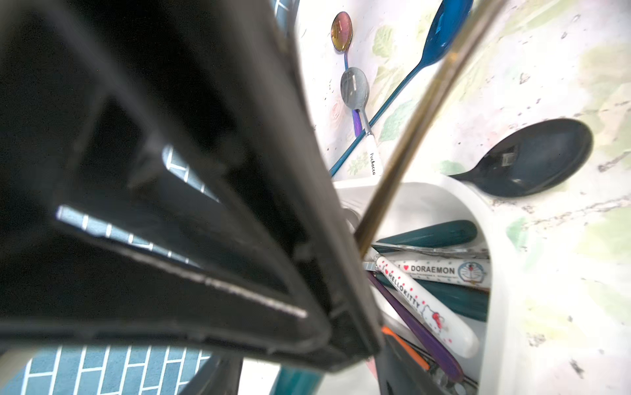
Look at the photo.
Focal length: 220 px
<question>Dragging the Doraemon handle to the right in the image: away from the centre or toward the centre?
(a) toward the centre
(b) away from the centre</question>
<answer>b</answer>
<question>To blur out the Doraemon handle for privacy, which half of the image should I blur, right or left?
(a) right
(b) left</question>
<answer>a</answer>
